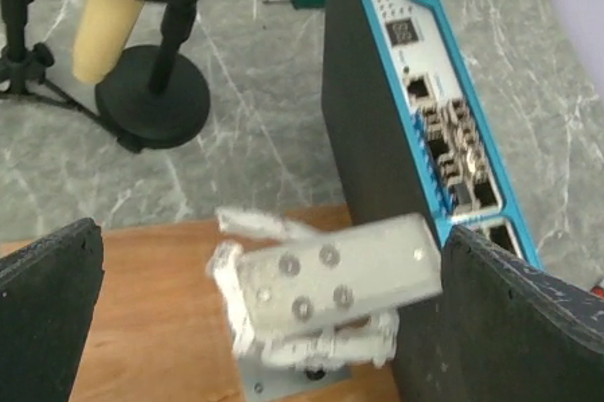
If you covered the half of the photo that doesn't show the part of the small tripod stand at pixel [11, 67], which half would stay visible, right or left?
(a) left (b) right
(a)
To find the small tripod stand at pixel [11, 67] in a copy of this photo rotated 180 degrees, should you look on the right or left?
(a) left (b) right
(b)
